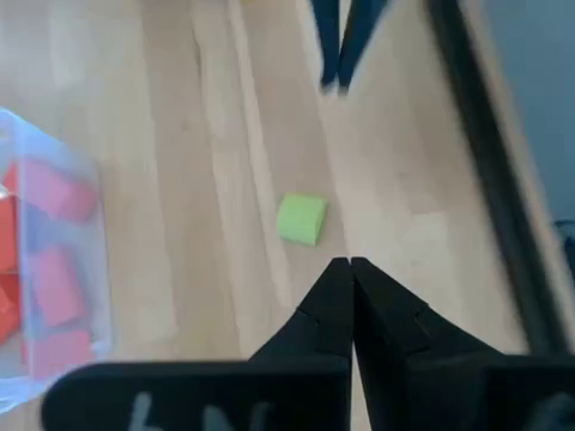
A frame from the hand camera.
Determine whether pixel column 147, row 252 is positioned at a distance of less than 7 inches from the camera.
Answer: no
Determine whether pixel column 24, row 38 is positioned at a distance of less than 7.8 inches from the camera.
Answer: no
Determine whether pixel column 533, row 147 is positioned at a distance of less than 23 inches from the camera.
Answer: no
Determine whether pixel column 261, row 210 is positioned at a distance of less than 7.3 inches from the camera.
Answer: no
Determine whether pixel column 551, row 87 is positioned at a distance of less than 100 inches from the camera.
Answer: yes
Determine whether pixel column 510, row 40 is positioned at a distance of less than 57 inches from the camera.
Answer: yes
